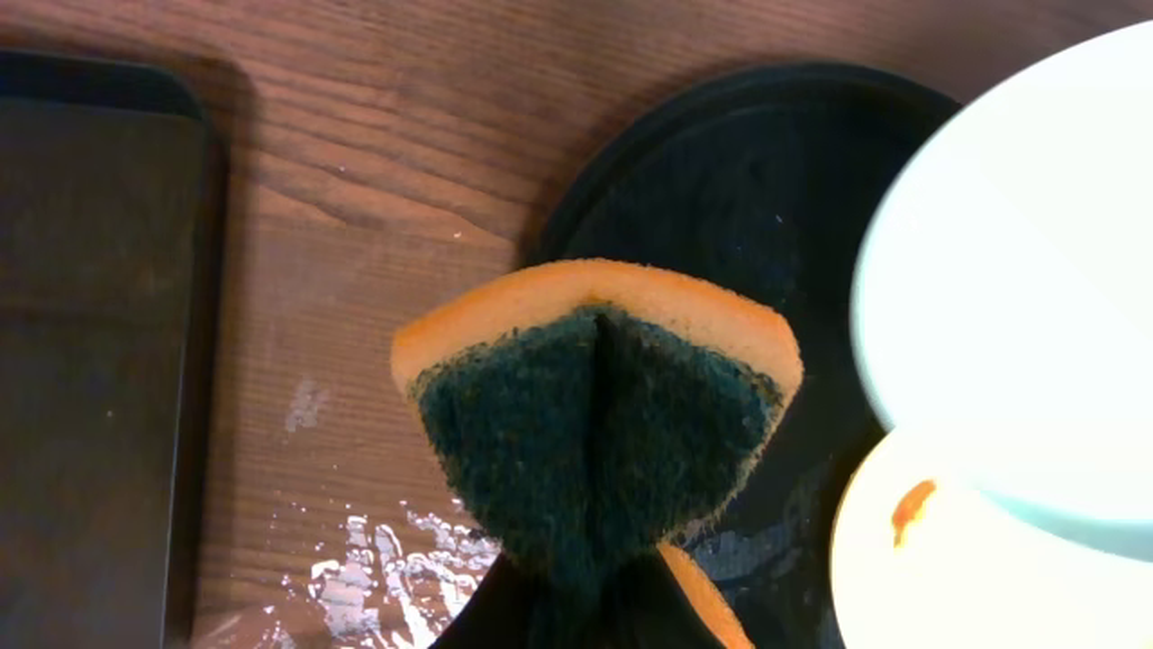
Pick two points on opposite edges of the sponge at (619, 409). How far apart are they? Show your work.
Physical size ≈ 3.6 cm
Opposite edges: (547, 266), (681, 529)
Size in the image = √((681 − 547)² + (529 − 266)²) = 295 px
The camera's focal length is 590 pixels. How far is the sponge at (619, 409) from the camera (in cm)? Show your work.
Distance = focal length × physical size ÷ size in the image = 590 × 3.6 ÷ 295 = 7.2 cm
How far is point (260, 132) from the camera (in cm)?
27.5
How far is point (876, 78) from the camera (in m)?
0.32
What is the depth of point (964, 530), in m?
0.33
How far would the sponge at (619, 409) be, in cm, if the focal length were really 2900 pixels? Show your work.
Distance = focal length × physical size ÷ size in the image = 2900 × 3.6 ÷ 295 = 35.4 cm
